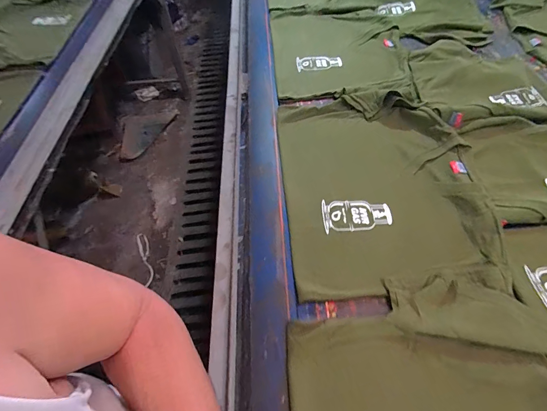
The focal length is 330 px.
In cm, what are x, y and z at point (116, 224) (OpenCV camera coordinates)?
(-85.6, 10.4, 177.2)

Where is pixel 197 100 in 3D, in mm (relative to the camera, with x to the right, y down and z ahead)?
(-528, -735, 2273)

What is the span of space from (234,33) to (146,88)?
5.024 feet

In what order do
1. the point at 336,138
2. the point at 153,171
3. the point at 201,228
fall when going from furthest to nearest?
the point at 153,171, the point at 201,228, the point at 336,138

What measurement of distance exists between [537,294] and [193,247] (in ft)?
4.642

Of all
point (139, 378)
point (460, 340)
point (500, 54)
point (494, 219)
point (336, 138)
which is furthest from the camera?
point (500, 54)

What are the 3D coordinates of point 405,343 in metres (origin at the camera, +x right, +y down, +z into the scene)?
(0.193, 0.202, 0.476)

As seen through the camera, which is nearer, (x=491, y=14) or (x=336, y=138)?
(x=336, y=138)

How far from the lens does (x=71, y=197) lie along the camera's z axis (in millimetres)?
1880

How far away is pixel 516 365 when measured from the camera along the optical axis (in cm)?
44.4

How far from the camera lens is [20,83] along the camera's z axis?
0.982m

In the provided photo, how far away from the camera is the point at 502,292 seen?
0.495 meters

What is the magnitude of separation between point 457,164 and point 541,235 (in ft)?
0.608

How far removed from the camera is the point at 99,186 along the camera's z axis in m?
1.885

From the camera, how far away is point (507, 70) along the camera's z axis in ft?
2.751

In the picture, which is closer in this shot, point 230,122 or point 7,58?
point 230,122

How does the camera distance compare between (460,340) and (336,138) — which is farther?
(336,138)

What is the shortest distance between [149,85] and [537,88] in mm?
2273

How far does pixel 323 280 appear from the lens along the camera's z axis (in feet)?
1.766

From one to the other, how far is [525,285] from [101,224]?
184.4 centimetres

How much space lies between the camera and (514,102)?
778 mm

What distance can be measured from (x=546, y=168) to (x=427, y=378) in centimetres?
49.1

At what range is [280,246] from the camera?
586mm
